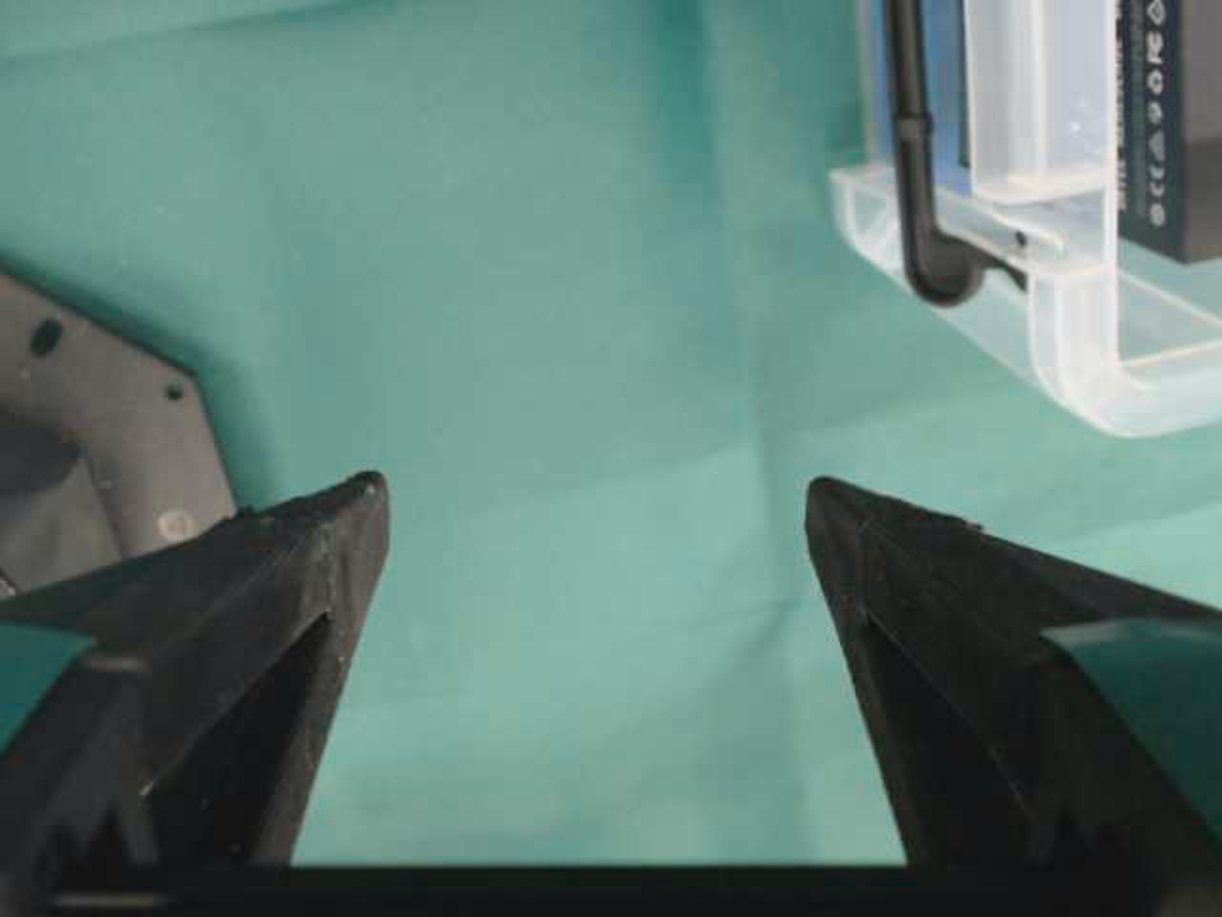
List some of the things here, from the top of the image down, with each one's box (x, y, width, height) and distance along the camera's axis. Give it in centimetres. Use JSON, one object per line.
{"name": "clear plastic container", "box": [832, 0, 390, 437], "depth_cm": 30.3}
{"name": "black box", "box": [1117, 0, 105, 264], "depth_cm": 30.0}

